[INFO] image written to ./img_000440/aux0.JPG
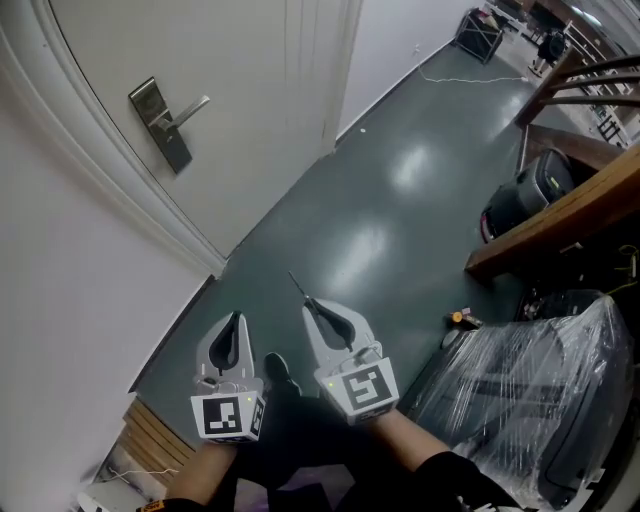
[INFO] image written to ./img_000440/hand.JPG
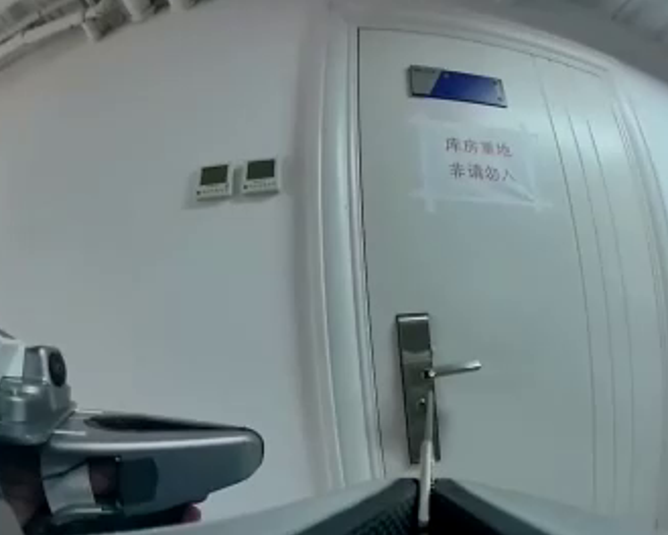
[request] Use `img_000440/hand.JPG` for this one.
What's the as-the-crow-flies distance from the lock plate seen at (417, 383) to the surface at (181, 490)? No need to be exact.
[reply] 543 mm.
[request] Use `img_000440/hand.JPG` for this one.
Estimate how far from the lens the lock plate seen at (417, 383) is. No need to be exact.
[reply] 587 mm.
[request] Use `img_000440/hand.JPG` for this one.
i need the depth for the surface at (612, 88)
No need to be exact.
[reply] 759 mm.
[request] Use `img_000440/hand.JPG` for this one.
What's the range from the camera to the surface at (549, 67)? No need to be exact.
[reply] 784 mm.
